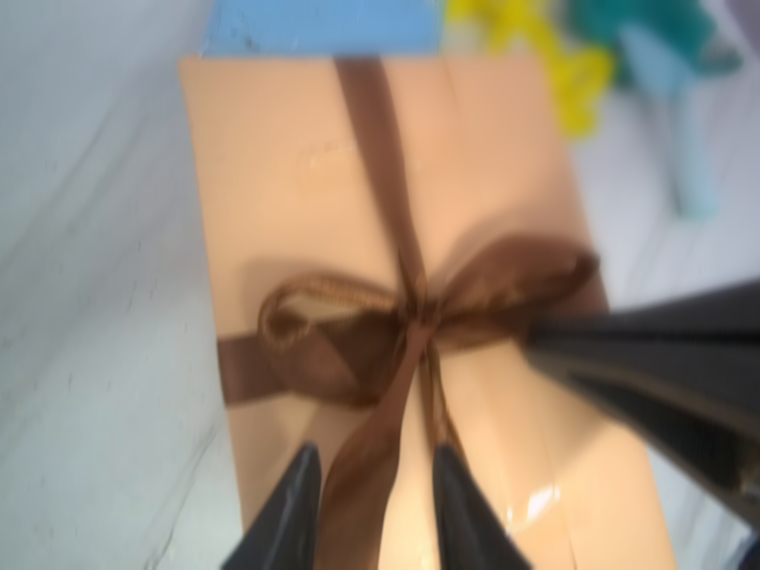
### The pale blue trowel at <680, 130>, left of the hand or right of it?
From what I can see, right.

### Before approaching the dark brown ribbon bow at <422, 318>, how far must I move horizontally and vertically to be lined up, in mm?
15 millimeters right and 22 millimeters up should do it.

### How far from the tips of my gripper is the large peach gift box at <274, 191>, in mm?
approx 92 millimeters

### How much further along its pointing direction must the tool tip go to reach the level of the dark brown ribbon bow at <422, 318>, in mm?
37 millimeters in the pointing direction.

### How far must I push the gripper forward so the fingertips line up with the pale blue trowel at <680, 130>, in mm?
Estimated 269 millimeters.

